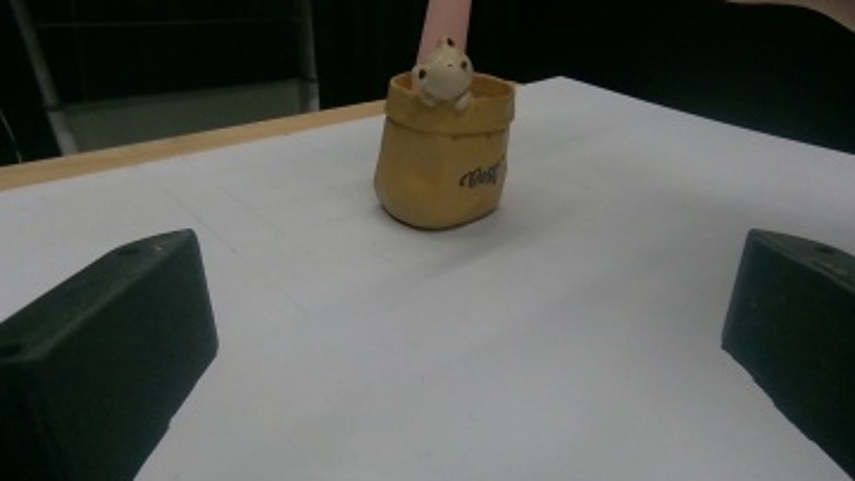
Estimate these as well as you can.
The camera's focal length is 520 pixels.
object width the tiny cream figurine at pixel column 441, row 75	3.2 cm
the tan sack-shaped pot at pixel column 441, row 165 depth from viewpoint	29.3 cm
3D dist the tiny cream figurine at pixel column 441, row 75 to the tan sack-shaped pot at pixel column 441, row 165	5.1 cm
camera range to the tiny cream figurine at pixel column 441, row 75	26.0 cm
